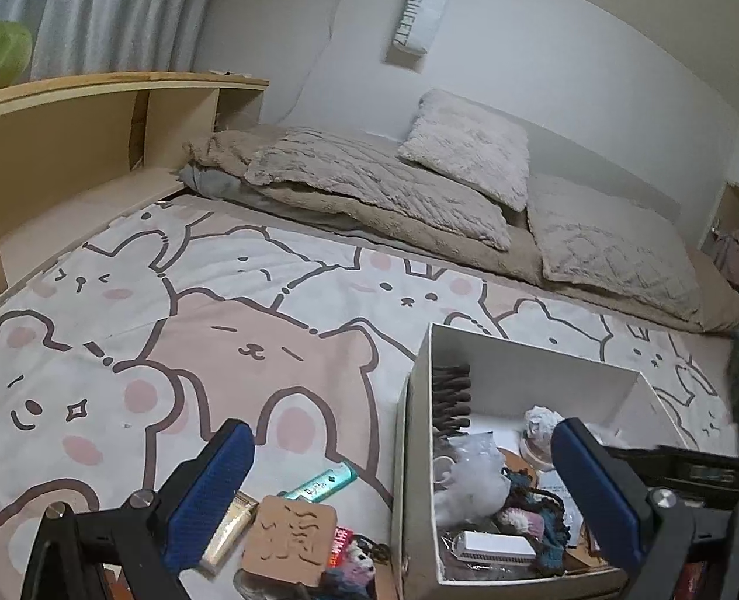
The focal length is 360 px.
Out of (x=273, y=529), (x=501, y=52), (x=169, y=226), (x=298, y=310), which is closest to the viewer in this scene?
(x=273, y=529)

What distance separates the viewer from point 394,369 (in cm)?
47.8

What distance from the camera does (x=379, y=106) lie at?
1103 millimetres

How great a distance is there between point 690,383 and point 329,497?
2.773ft

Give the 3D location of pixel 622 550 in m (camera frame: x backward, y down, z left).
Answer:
(-0.052, 0.057, -0.057)

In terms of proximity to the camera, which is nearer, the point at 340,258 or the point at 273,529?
the point at 273,529

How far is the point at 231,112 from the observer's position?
1112mm

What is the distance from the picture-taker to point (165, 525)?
0.194 ft

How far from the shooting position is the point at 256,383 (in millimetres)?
397

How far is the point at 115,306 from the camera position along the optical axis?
41.2 centimetres

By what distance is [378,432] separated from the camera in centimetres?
37.9

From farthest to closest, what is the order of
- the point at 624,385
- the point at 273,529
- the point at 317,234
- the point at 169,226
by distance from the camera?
the point at 317,234
the point at 169,226
the point at 624,385
the point at 273,529

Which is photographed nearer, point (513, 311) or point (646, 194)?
point (513, 311)

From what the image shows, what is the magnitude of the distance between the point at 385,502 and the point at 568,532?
17.7 centimetres

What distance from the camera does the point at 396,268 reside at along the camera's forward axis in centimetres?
72.9

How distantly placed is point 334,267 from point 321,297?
107 mm

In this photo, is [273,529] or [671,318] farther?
[671,318]

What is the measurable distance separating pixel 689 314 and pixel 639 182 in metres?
0.58

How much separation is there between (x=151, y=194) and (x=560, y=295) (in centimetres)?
103.7

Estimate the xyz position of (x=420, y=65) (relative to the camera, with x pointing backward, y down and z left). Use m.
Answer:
(-1.011, -0.791, -0.152)

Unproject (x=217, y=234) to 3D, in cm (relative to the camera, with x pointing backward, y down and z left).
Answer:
(-66.2, -13.1, 30.4)

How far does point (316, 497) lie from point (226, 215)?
0.64 meters

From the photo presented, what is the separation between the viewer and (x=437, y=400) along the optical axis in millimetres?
362
